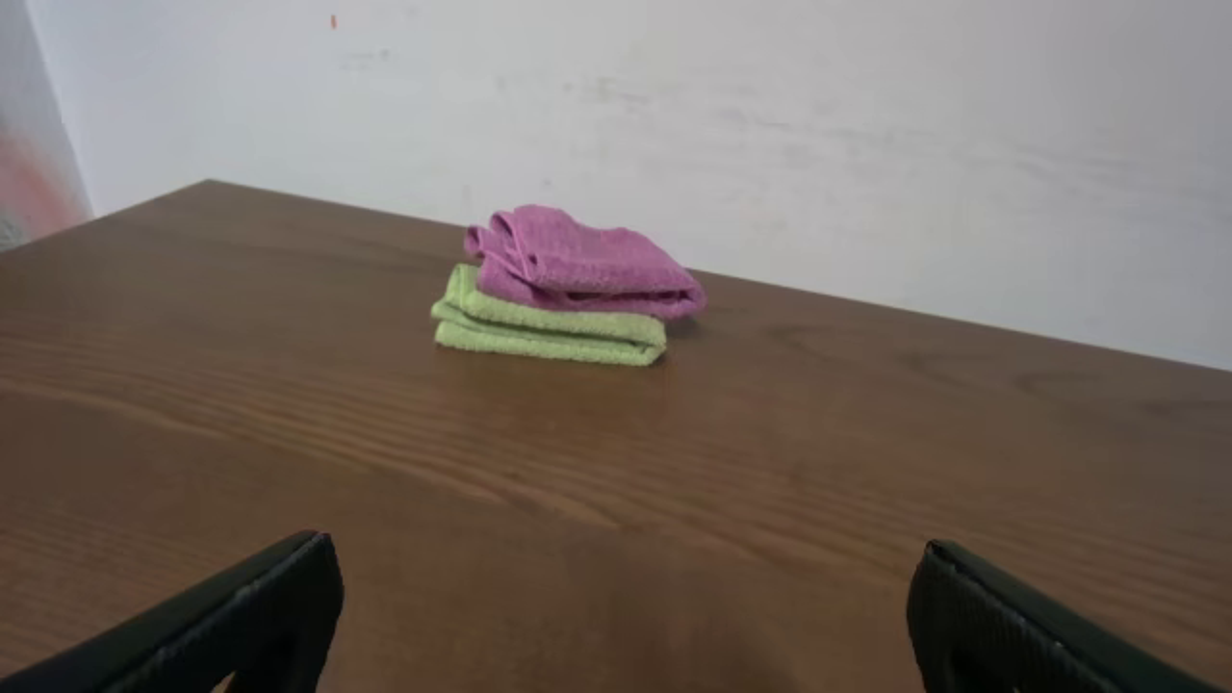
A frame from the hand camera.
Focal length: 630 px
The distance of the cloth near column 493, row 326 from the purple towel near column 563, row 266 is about 6.6 centimeters.
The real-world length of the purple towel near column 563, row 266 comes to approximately 15.7 centimeters.
